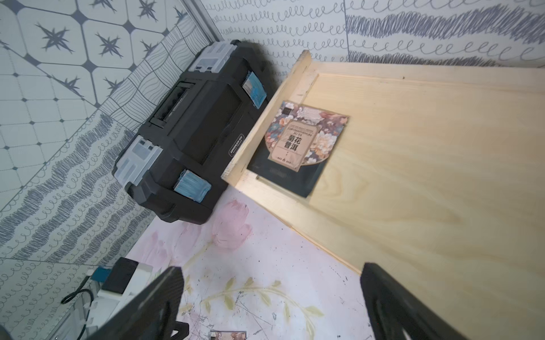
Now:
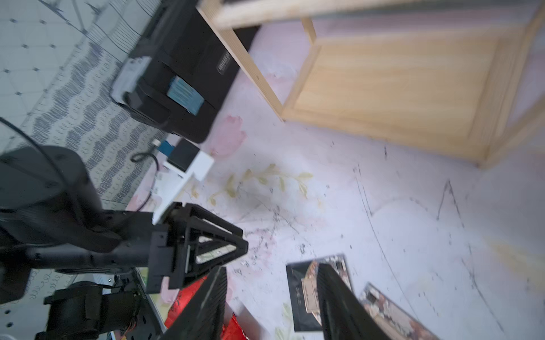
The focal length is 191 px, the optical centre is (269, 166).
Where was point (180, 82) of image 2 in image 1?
[189, 175]
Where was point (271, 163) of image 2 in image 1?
[276, 279]
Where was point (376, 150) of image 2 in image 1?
hidden
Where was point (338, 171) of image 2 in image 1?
[351, 319]
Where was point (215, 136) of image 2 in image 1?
[217, 220]
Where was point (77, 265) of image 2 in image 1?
moved
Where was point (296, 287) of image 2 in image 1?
out of view
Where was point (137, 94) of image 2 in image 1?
[141, 188]
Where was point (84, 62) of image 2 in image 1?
[92, 133]
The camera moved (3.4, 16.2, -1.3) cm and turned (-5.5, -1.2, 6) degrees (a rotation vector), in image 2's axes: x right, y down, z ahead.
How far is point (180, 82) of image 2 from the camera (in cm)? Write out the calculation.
Same point in image 1: (189, 175)
Lens distortion: small, but non-square pixels can throw off triangulation
Estimated depth ~ 40.3 cm
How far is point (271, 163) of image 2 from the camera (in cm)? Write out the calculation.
Same point in image 1: (276, 279)
Lens distortion: small, but non-square pixels can throw off triangulation
Estimated depth ~ 37.9 cm
